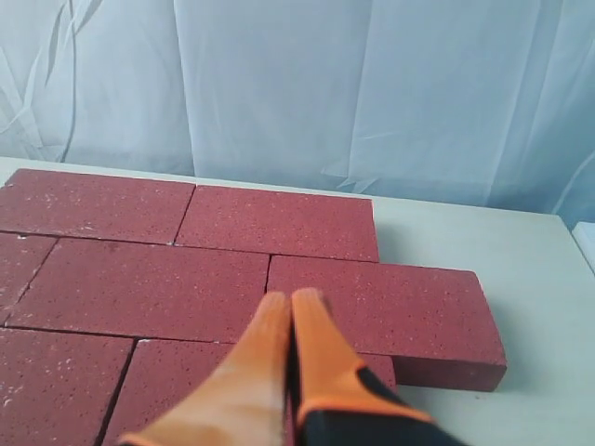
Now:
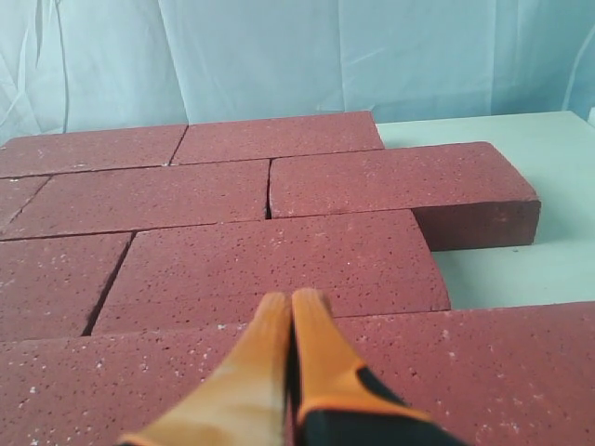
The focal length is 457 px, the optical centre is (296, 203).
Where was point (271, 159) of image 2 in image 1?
[270, 255]
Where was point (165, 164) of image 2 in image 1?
[169, 243]
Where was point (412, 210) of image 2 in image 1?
[392, 358]
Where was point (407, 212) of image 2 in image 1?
[388, 360]
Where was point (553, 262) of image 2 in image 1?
[507, 417]
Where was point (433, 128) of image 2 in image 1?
[429, 214]
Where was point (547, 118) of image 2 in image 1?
[536, 222]
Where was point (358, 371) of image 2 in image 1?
on the gripper
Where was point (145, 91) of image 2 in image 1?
[155, 127]
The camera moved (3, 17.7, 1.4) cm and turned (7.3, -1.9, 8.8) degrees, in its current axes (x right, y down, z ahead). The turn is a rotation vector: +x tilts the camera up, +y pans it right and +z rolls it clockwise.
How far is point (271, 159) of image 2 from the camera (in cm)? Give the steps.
In image 1: (270, 255)
Lens distortion: small
With the camera's turn undone = (270, 255) rotated by (-7.3, 1.9, -8.8) degrees = (298, 317)
Shift in y = 317 − 159 = 158 px
Pixels from centre = 317 − 203 = 114 px
Depth = (focal length × move down − pixels from centre × move ahead) ÷ shift = (457 × 17.7 − 114 × 1.4) ÷ 158 = (8088.9 − 159.6) ÷ 158 = 7929.3 ÷ 158 = 50.2 cm
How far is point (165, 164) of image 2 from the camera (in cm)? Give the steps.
In image 1: (169, 243)
Lens distortion: small
With the camera's turn undone = (169, 243) rotated by (-7.3, 1.9, -8.8) degrees = (195, 320)
Shift in y = 320 − 164 = 156 px
Pixels from centre = 320 − 203 = 117 px
Depth = (focal length × move down − pixels from centre × move ahead) ÷ shift = (457 × 17.7 − 117 × 1.4) ÷ 156 = (8088.9 − 163.8) ÷ 156 = 7925.1 ÷ 156 = 50.8 cm
